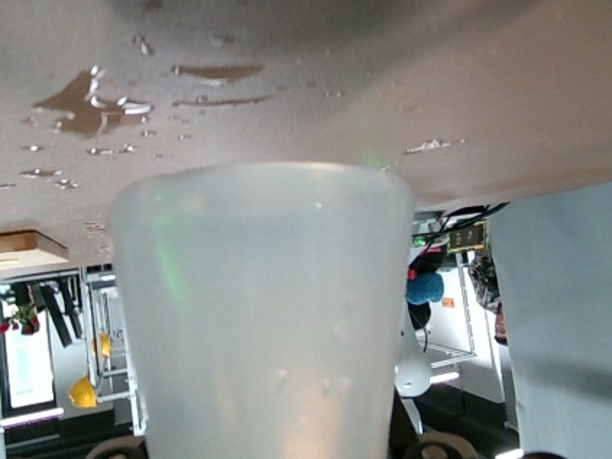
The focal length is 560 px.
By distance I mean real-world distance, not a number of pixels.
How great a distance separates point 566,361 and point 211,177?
81.16 inches

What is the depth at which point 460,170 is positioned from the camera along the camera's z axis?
47.9cm

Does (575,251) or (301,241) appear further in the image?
(575,251)

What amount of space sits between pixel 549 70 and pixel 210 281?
147mm

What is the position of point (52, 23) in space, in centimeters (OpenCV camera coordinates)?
(-5.0, -4.0, 10.9)

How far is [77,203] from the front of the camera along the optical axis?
36.4 cm

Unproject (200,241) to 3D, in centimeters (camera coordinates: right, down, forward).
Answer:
(-2.0, 0.2, 10.7)

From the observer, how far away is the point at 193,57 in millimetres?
136

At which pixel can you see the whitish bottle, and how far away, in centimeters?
[259,340], 10.8 centimeters

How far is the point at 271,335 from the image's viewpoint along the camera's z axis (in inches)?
4.26

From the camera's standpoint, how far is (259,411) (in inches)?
4.33

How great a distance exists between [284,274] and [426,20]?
72 millimetres

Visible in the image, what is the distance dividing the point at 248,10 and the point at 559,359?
2.091 m

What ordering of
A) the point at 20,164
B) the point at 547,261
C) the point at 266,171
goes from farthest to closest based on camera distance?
the point at 547,261 → the point at 20,164 → the point at 266,171

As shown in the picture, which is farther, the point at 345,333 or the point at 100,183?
the point at 100,183

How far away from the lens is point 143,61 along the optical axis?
134 millimetres

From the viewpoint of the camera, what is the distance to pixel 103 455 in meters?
0.119

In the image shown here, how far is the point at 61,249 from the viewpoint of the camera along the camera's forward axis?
705 mm
